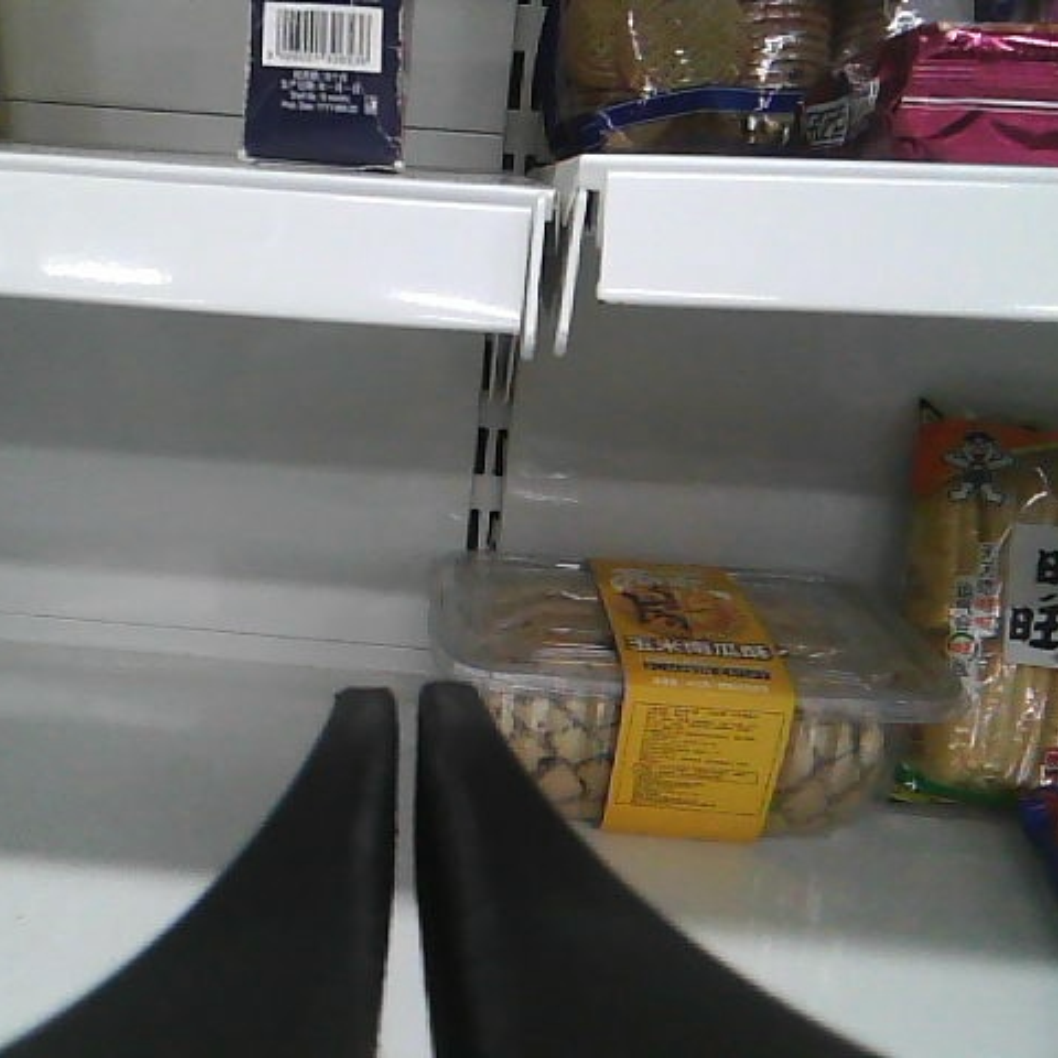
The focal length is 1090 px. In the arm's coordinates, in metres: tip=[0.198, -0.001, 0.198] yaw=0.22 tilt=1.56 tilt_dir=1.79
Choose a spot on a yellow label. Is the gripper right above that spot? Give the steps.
Yellow label: pixel (706, 706)
Where the gripper would land: (397, 763)
Offset right in the picture: about 0.147 m
Offset up in the picture: about 0.301 m
Picture right, in the arm's axes = (cos(yaw), sin(yaw)) = (cos(0.22), sin(0.22)) = (0.976, 0.218)
Picture up, in the arm's axes = (-sin(yaw), cos(yaw)) = (-0.218, 0.976)
Move = offset right * picture right + offset up * picture up = 0.147 * (0.976, 0.218) + 0.301 * (-0.218, 0.976) = (0.078, 0.326) m
Target = tip + move = (0.198, -0.001) + (0.078, 0.326) = (0.276, 0.325) m
Distance to move = sqrt(0.078^2 + 0.326^2) = 0.335 m
Lined up (within 0.02 m)? 0.335 >= 0.02, so no
